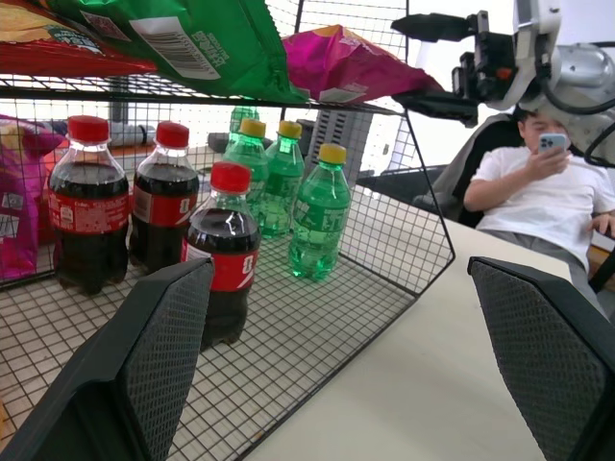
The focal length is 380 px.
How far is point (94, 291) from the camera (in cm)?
33.5
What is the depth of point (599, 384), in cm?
5.9
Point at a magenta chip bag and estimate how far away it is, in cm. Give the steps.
Position in the image: (336, 66)
Endpoints: (357, 35), (367, 100)
Size in pixels = sqrt((367 - 357)^2 + (100 - 35)^2) = 66 px
Actual size ≈ 5.3 cm
Distance from the camera = focal length * actual size / size in pixels = 380 * 5.3 / 66 = 30.5 cm
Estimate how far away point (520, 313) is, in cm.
8.0
